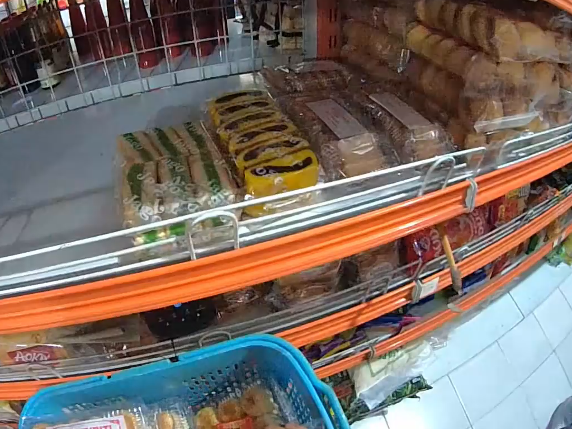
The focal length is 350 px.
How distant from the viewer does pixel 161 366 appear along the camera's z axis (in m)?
0.373

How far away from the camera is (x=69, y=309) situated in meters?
0.239

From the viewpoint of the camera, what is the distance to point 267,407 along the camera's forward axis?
0.414 metres

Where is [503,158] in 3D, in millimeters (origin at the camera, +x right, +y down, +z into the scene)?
(290, -67, 379)

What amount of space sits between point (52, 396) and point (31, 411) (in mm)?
40

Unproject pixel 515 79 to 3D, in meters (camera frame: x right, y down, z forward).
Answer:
(0.283, -0.147, 0.315)

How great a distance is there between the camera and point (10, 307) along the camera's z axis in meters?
0.217

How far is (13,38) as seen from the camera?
1.503 ft

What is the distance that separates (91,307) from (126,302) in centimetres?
3.1

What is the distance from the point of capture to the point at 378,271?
45.4cm

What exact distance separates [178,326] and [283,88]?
325 millimetres

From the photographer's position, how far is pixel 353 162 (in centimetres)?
31.3

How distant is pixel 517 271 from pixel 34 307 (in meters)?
1.430

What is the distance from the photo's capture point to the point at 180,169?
27.1 centimetres

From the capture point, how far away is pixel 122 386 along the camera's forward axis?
0.362 m

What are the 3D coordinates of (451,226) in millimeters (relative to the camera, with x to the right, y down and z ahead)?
(269, 21, 506)
